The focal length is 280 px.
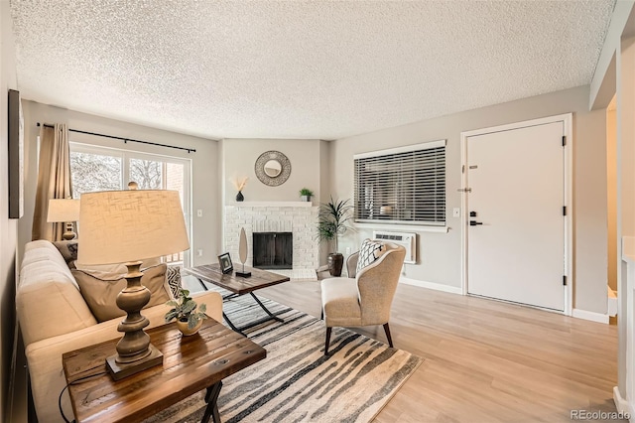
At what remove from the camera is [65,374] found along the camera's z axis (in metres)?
1.01

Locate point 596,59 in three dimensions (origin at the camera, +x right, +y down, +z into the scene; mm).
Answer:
(2357, -1285, 2322)

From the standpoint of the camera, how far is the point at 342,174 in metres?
4.98

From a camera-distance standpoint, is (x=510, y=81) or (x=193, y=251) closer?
(x=510, y=81)

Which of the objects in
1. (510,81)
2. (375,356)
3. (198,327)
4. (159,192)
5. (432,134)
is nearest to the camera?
(159,192)

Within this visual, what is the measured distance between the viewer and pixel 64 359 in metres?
1.11

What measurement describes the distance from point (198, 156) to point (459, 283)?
4.63 meters

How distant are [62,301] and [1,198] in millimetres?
600

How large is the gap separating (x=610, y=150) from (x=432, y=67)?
2.49 metres

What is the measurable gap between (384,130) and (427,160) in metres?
0.88

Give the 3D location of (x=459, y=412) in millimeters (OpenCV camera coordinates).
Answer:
(825, 1164, 1595)

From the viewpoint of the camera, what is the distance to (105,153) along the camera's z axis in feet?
12.8

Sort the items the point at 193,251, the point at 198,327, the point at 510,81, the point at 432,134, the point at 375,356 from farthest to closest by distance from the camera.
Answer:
the point at 193,251 → the point at 432,134 → the point at 510,81 → the point at 375,356 → the point at 198,327

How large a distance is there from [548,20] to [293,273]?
4072 millimetres

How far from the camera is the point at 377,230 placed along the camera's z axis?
4449 mm

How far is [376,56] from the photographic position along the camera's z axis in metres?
2.25

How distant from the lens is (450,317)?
292 cm

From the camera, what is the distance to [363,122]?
13.2ft

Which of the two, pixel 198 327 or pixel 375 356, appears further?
pixel 375 356

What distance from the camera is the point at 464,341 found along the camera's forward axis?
7.95 ft

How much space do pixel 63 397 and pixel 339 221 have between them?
4.11 metres

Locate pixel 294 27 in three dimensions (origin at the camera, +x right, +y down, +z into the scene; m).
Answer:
(-0.16, -1.27, 1.90)
